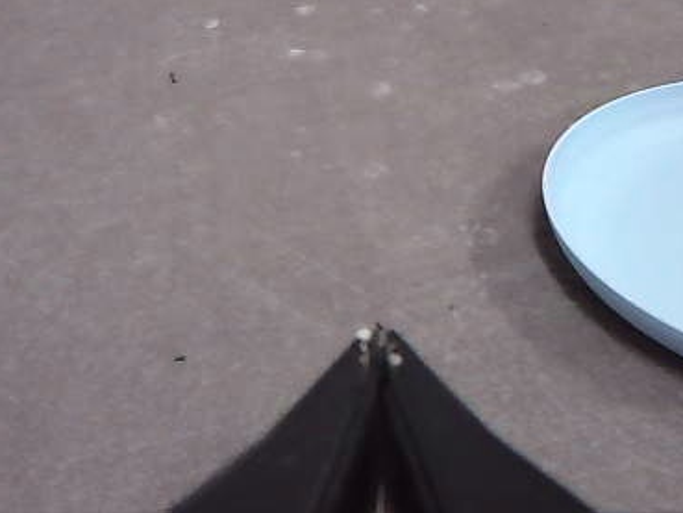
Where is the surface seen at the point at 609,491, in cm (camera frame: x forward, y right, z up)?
(24.8, 7.8, -6.8)

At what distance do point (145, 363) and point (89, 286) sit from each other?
0.183 feet

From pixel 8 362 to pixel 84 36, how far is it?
31.4 cm

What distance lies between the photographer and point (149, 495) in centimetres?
26.2

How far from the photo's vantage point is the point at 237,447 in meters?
0.273

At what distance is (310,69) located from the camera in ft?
1.620

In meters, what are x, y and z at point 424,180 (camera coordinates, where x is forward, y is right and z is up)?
(0.387, 0.039, 0.035)

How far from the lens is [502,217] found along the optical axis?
0.359 m

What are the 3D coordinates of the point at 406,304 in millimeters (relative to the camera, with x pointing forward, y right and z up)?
(319, 25, -18)

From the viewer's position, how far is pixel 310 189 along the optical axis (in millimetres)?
389

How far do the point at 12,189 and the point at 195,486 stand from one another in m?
0.212

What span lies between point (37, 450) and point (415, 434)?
0.215 meters

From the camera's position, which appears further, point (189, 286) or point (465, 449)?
point (189, 286)

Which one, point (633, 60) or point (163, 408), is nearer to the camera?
point (163, 408)

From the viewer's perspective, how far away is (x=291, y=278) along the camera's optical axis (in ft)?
1.106

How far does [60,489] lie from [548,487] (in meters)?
0.215

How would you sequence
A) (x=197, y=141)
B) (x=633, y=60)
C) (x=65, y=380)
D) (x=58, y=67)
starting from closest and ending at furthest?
(x=65, y=380) → (x=197, y=141) → (x=633, y=60) → (x=58, y=67)

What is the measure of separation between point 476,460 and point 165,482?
0.193 meters

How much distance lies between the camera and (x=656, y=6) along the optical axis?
52.4 cm

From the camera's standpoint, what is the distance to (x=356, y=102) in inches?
17.87

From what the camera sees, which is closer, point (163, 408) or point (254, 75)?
point (163, 408)

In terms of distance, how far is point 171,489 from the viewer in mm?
263

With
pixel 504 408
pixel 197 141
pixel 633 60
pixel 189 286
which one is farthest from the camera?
pixel 633 60
